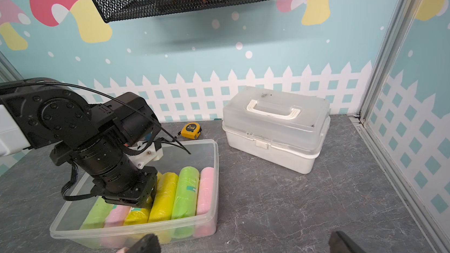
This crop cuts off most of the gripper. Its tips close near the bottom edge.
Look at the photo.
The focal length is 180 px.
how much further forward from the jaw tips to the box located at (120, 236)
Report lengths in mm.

160 mm.

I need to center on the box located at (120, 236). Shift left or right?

Left.

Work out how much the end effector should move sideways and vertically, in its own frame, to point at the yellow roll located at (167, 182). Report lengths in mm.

175 mm left, 173 mm down.

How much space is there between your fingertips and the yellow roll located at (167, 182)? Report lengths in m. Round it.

0.37 m.

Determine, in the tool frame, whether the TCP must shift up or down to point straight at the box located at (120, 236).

Down.

